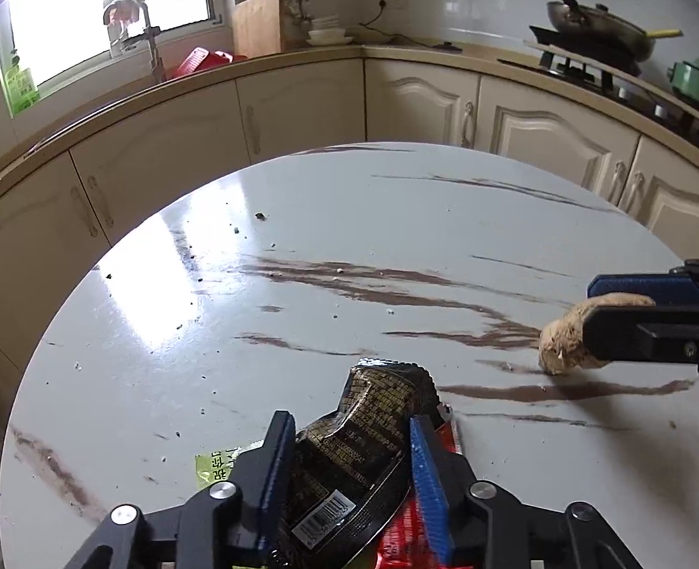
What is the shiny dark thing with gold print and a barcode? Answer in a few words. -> A black plastic packet
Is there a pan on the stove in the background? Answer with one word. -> Yes
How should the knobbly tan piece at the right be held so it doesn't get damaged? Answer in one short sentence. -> Grip it gently but firmly around its middle so it doesn't crumble or slip.
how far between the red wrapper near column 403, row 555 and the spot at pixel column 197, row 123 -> 34.1 inches.
